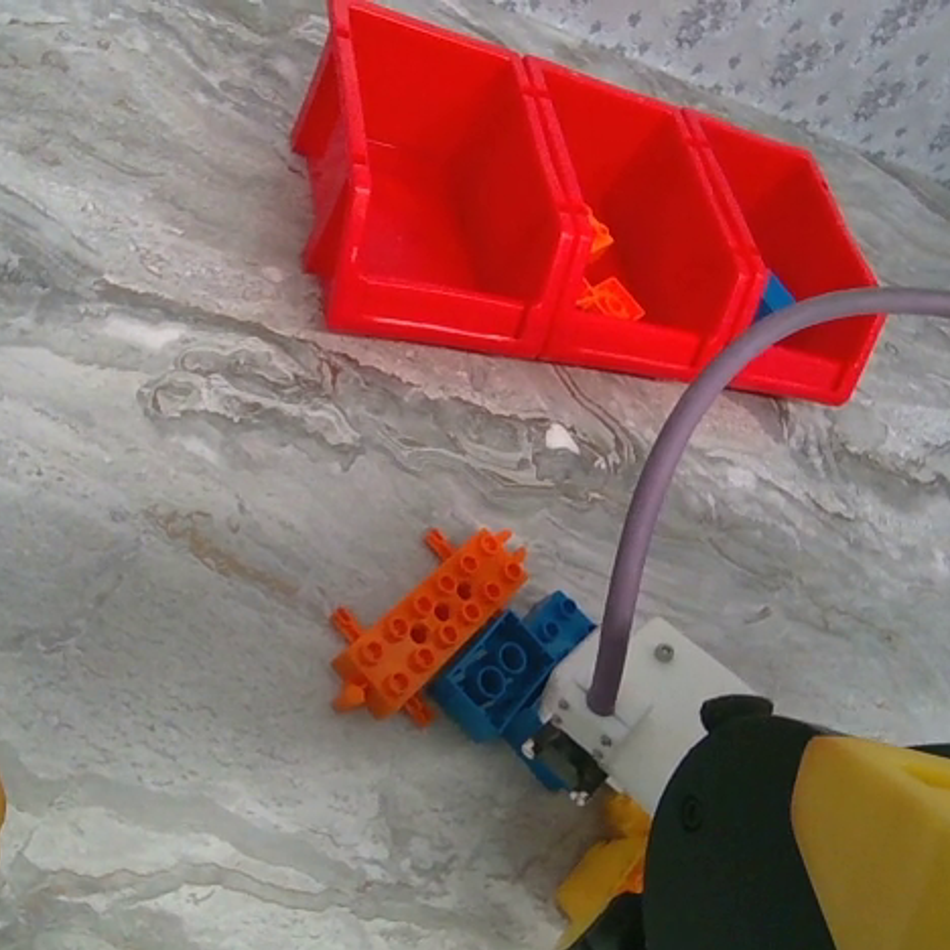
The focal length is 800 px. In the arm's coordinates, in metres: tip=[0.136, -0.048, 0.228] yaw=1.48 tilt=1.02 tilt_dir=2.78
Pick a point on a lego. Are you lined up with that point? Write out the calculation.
Lego: at (388, 660)
Where the gripper would land if lowered straight down: (138, 887)
Error right in the image ≈ 0.084 m
Error up in the image ≈ 0.085 m
Image right, in the arm's axes = (cos(yaw), sin(yaw)) = (cos(1.48), sin(1.48)) = (0.091, 0.996)
Image up, in the arm's axes = (-sin(yaw), cos(yaw)) = (-0.996, 0.091)
Move = error right × image right + error up × image up = 0.084 × (0.091, 0.996) + 0.085 × (-0.996, 0.091) = (-0.077, 0.091) m
Goal = tip + move = (0.136, -0.048) + (-0.077, 0.091) = (0.059, 0.043) m
Distance to move = √((-0.077)² + 0.091²) = 0.119 m
Lined up (within 0.02 m)? 0.119 ≥ 0.02, so no
